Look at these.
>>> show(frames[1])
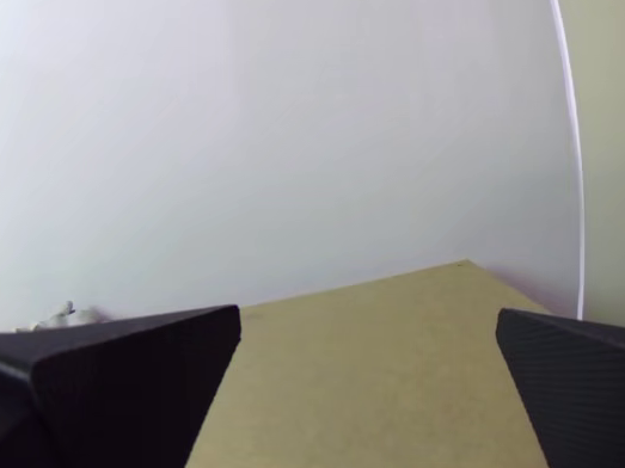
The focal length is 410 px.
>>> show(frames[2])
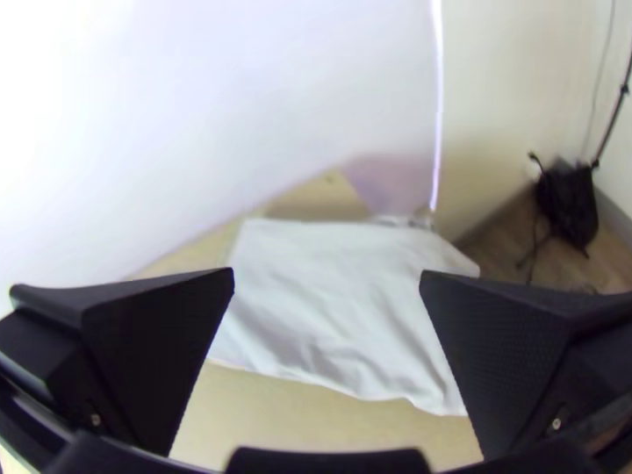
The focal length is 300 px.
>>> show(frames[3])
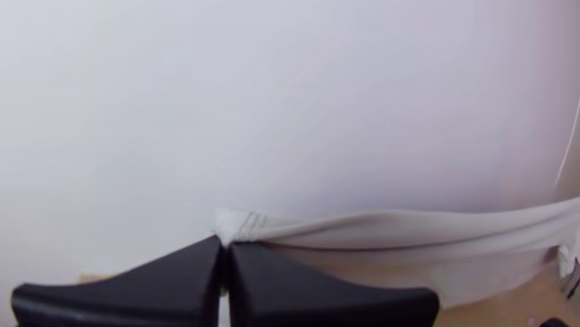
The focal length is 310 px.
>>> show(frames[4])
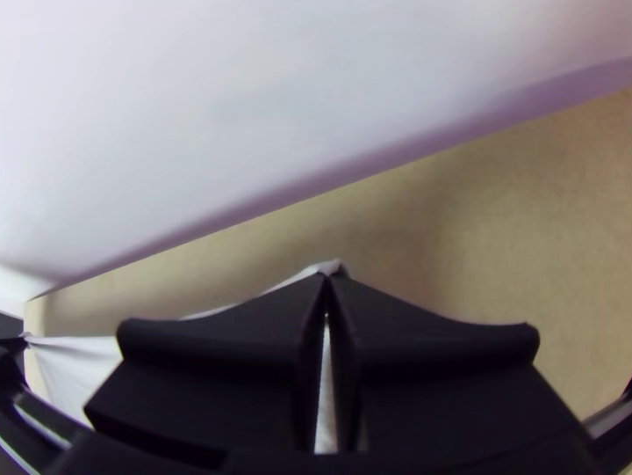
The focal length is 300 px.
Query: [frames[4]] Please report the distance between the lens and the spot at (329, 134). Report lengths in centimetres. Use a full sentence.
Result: The spot at (329, 134) has a depth from the camera of 18.6 cm.
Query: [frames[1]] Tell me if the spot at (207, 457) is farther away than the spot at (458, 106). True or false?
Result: false
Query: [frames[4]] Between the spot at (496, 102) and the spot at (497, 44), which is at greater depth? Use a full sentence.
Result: Of the spot at (496, 102) and the spot at (497, 44), the camera is farther from the spot at (496, 102).
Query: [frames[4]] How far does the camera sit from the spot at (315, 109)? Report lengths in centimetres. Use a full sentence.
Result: The spot at (315, 109) lies at roughly 16.6 cm from the camera.
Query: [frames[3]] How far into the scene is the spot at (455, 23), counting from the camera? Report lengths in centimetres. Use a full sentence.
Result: The spot at (455, 23) has a depth from the camera of 44.7 cm.
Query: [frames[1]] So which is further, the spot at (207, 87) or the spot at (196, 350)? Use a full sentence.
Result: Between the spot at (196, 350) and the spot at (207, 87), the one that lies farther from the camera is the spot at (207, 87).
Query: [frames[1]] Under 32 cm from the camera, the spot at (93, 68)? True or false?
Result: false
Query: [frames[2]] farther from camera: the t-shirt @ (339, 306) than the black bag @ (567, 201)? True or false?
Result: false
